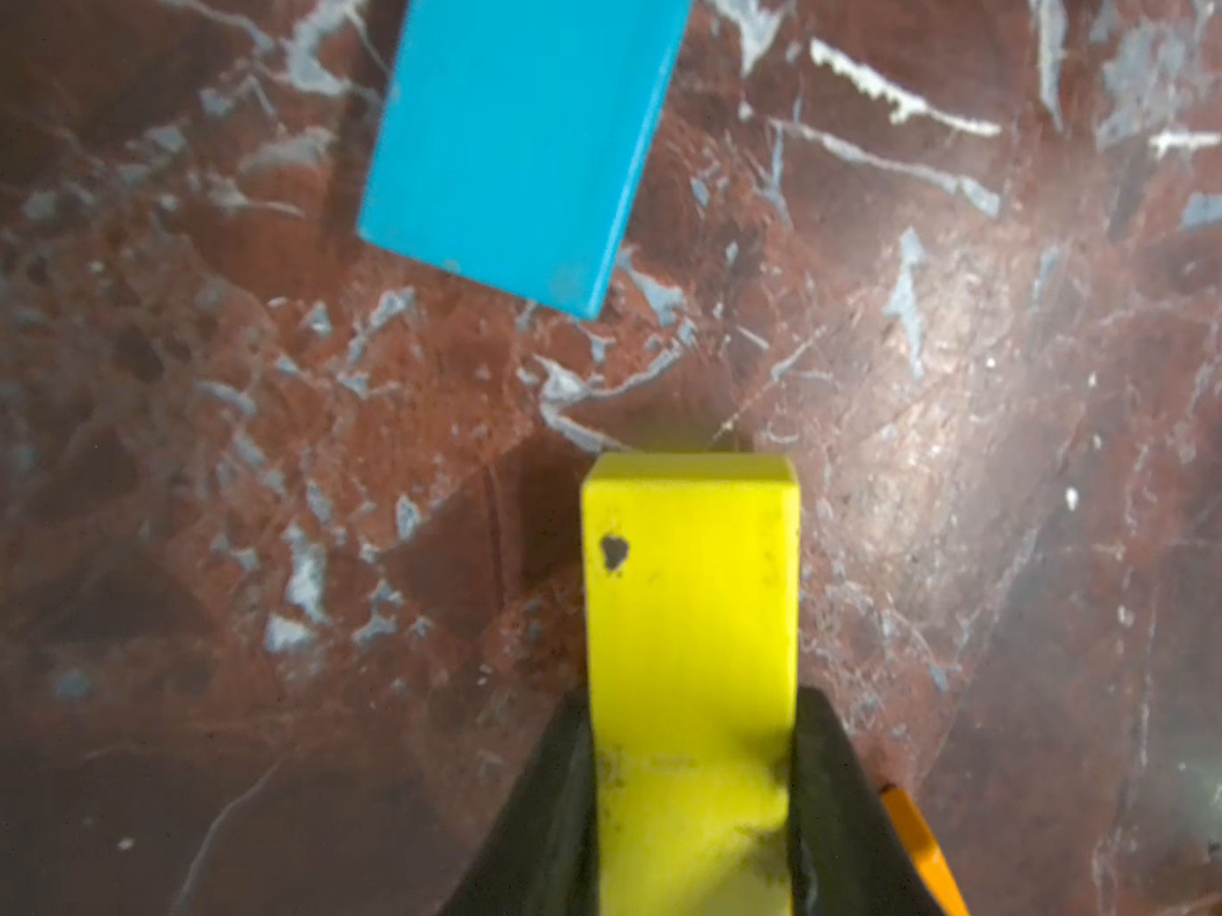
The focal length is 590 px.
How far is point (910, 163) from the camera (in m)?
0.09
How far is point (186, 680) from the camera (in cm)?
9.0
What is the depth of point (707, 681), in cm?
8.1
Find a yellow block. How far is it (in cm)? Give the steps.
Pixel: (692, 521)
Edges: (589, 684), (796, 684)
Size in pixels = 796 - 589 = 207 px
Physical size ~ 2.8 cm
Distance from the camera = focal length * physical size / size in pixels = 590 * 2.8 / 207 = 8.0 cm
